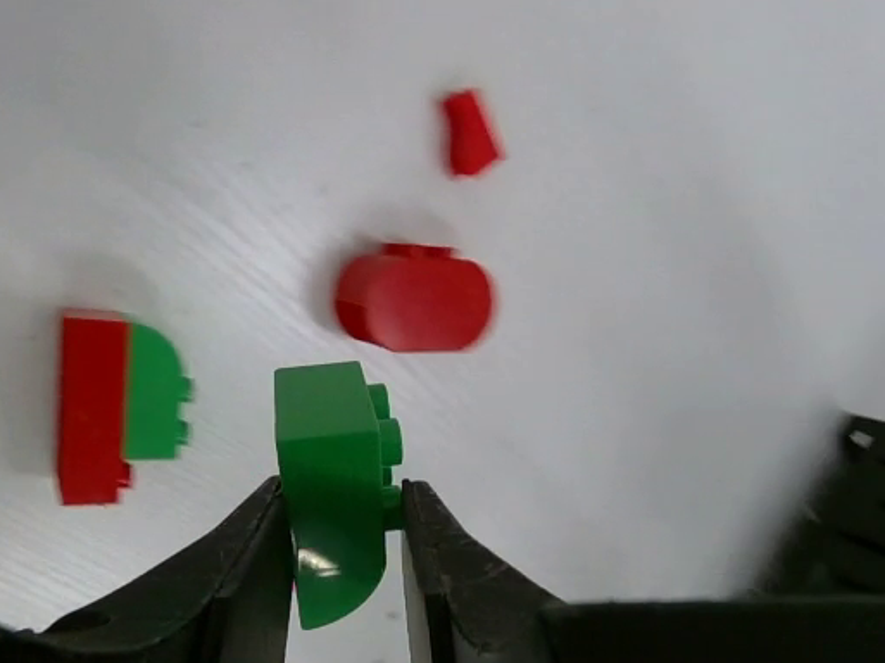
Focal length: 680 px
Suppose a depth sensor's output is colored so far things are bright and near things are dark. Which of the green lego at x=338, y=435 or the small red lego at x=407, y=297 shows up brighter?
The small red lego
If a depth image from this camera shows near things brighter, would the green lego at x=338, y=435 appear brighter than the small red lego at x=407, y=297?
Yes
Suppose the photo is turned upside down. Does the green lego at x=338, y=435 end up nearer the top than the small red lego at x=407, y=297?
Yes
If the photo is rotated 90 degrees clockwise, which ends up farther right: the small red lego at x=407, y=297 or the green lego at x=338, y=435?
The small red lego
